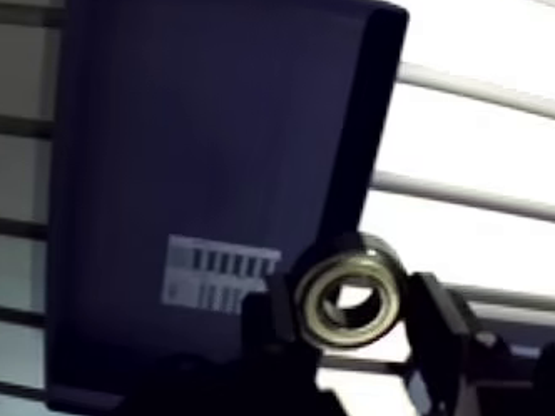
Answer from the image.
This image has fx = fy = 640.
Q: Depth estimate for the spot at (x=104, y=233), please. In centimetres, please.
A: 27.8
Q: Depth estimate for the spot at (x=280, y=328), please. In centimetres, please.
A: 14.3
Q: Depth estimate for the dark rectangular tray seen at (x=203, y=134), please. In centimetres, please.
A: 26.4
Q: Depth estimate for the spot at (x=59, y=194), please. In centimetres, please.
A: 25.4
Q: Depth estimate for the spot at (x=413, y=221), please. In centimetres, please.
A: 29.4
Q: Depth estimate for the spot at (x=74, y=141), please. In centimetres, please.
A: 25.8
